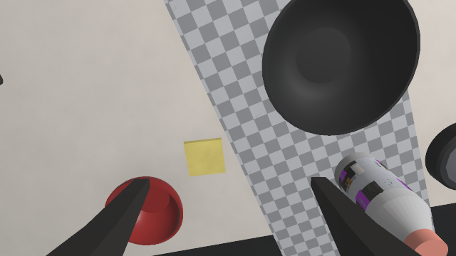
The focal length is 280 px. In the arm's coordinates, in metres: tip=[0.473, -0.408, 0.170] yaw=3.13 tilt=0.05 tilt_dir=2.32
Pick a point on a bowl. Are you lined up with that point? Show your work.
Bowl: at (340, 62)
Going straight down, the gripper lands at: (223, 91)
Error right in the picture ≈ 0.130 m
Error up in the picture ≈ 0.032 m
Picture right, in the arm's axes = (cos(yaw), sin(yaw)) = (cos(3.13), sin(3.13)) = (-1.000, 0.012)
Picture up, in the arm's axes = (-sin(yaw), cos(yaw)) = (-0.012, -1.000)
Move = error right * picture right + error up * picture up = 0.130 * (-1.000, 0.012) + 0.032 * (-0.012, -1.000) = (-0.130, -0.030) m
Goal = tip + move = (0.473, -0.408) + (-0.130, -0.030) = (0.343, -0.438) m
Distance to move = sqrt((-0.130)^2 + (-0.030)^2) = 0.133 m
Lined up (within 0.02 m)? 0.133 >= 0.02, so no
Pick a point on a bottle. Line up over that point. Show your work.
Bottle: at (389, 203)
Going straight down, the gripper lands at: (223, 91)
Error right in the picture ≈ 0.154 m
Error up in the picture ≈ -0.087 m
Picture right, in the arm's axes = (cos(yaw), sin(yaw)) = (cos(3.13), sin(3.13)) = (-1.000, 0.012)
Picture up, in the arm's axes = (-sin(yaw), cos(yaw)) = (-0.012, -1.000)
Move = error right * picture right + error up * picture up = 0.154 * (-1.000, 0.012) + (-0.087) * (-0.012, -1.000) = (-0.153, 0.089) m
Goal = tip + move = (0.473, -0.408) + (-0.153, 0.089) = (0.320, -0.319) m
Distance to move = sqrt((-0.153)^2 + 0.089^2) = 0.177 m
Lined up before the move (within 0.02 m)? 0.177 >= 0.02, so no
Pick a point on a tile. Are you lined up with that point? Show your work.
Tile: at (204, 156)
Going straight down, the gripper lands at: (223, 91)
Error right in the picture ≈ -0.024 m
Error up in the picture ≈ -0.080 m
Picture right, in the arm's axes = (cos(yaw), sin(yaw)) = (cos(3.13), sin(3.13)) = (-1.000, 0.012)
Picture up, in the arm's axes = (-sin(yaw), cos(yaw)) = (-0.012, -1.000)
Move = error right * picture right + error up * picture up = -0.024 * (-1.000, 0.012) + (-0.080) * (-0.012, -1.000) = (0.025, 0.080) m
Goal = tip + move = (0.473, -0.408) + (0.025, 0.080) = (0.498, -0.328) m
Distance to move = sqrt(0.025^2 + 0.080^2) = 0.084 m
Lined up (within 0.02 m)? 0.084 >= 0.02, so no
